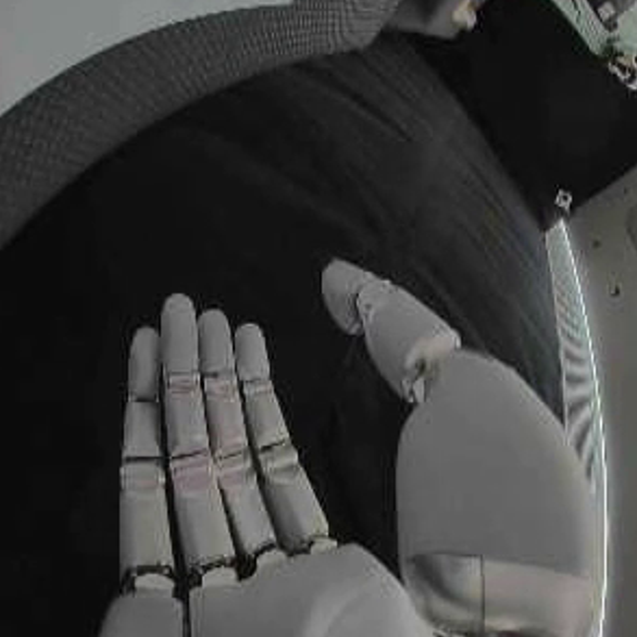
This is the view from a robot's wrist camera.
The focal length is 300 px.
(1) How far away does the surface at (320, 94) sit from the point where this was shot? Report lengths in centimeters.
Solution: 120.6 cm or so.
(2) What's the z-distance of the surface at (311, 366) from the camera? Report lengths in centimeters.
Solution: Close to 67.9 cm.
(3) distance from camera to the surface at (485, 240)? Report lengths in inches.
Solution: Close to 60.8 in.
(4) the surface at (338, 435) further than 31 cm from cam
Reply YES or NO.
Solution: YES
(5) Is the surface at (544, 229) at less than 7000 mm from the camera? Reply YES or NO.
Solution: YES
